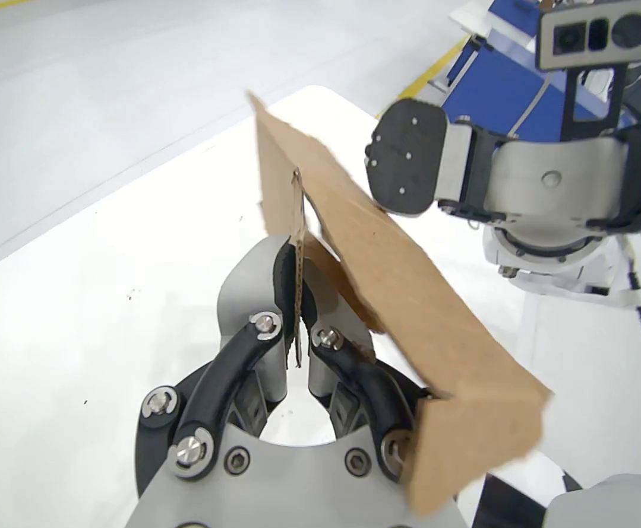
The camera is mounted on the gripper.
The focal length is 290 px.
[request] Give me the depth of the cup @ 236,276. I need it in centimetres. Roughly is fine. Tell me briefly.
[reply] I can't spot any cup.
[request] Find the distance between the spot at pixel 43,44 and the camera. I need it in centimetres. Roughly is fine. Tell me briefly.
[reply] 140 centimetres, roughly.
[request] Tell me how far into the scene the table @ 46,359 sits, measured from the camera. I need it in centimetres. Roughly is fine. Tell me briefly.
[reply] I'd say 25 centimetres.
